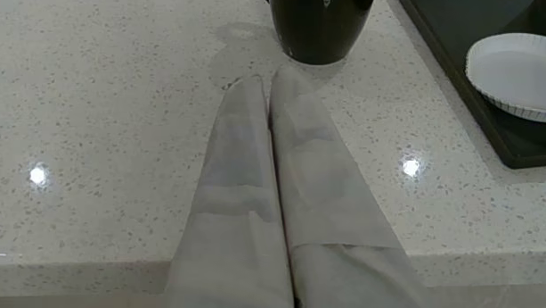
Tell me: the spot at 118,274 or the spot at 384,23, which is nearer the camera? The spot at 118,274.
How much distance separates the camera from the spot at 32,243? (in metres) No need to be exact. ~0.35 meters.
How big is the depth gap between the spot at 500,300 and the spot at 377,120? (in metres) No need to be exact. ~0.83 meters.
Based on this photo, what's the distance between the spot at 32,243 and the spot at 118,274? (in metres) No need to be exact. ~0.06 meters.
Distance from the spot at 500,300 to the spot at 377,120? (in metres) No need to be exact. ~0.98 meters.
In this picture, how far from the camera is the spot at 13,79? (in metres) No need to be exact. ~0.46 meters.
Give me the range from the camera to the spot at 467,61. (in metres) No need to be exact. ~0.49 meters.
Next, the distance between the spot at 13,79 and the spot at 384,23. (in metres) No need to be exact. ~0.33 meters.
